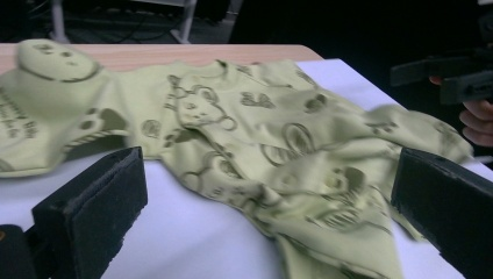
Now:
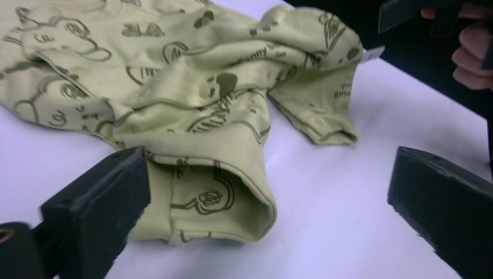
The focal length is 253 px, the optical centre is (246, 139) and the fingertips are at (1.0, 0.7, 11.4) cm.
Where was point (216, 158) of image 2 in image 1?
[380, 272]
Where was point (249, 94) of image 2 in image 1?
[370, 190]
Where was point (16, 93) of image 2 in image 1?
[184, 164]
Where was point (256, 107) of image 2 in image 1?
[378, 205]
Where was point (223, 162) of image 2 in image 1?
[387, 277]
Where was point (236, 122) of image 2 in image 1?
[376, 226]
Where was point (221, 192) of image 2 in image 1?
out of view
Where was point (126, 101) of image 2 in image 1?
[270, 184]
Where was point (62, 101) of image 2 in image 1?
[225, 179]
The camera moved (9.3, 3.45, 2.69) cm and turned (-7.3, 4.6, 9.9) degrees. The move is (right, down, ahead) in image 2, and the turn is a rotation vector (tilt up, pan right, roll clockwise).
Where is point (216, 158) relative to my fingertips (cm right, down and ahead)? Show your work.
In image 1: (380, 272)
Lens distortion: small
Without the rotation = (380, 272) rotated by (7.3, -4.6, -9.9) degrees = (365, 209)
Parallax in x = 365 − 216 = 149 px
Pixels from centre = 365 − 246 = 119 px
Depth = (focal length × move right − pixels from centre × move ahead) / parallax = (253 × 9.3 − 119 × 2.69) / 149 = (2352.9 − 320.11) / 149 = 2032.79 / 149 = 13.6 cm
Right of the camera = (x − centre x) × depth / focal length = (216 − 246) × 13.6 / 253 = -1.6 cm
Down from the camera = (y − centre y) × depth / focal length = (158 − 139) × 13.6 / 253 = 1.0 cm
From the fingertips = (right, down, depth) − fingertips = (-1.6, 1.0, 13.6) − (1.0, 0.7, 11.4) = (-2.6, 0.3, 2.2) cm
Between the fingers? no
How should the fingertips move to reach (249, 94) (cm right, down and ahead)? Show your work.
In image 1: (370, 190)
Lens distortion: small
Without the rotation = (370, 190) rotated by (7.3, -4.6, -9.9) degrees = (348, 137)
Parallax in x = 348 − 249 = 99 px
Pixels from centre = 348 − 246 = 102 px
Depth = (focal length × move right − pixels from centre × move ahead) / parallax = (253 × 9.3 − 102 × 2.69) / 99 = (2352.9 − 274.38) / 99 = 2078.52 / 99 = 21.0 cm
Right of the camera = (x − centre x) × depth / focal length = (249 − 246) × 21.0 / 253 = 0.2 cm
Down from the camera = (y − centre y) × depth / focal length = (94 − 139) × 21.0 / 253 = -3.7 cm
From the fingertips = (right, down, depth) − fingertips = (0.2, -3.7, 21.0) − (1.0, 0.7, 11.4) = (-0.8, -4.4, 9.6) cm
Between the fingers? no
